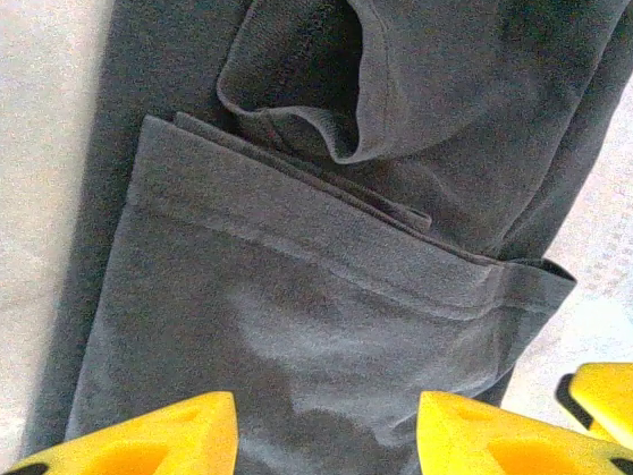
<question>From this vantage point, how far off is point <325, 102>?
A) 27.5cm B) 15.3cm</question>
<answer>B</answer>
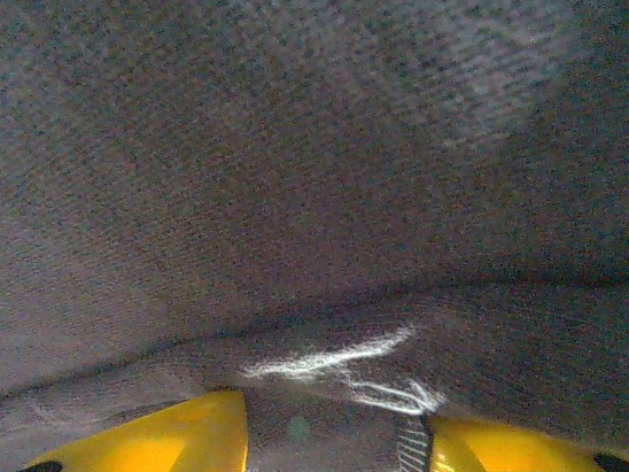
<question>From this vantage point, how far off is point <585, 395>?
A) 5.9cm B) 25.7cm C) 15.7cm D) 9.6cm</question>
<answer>A</answer>
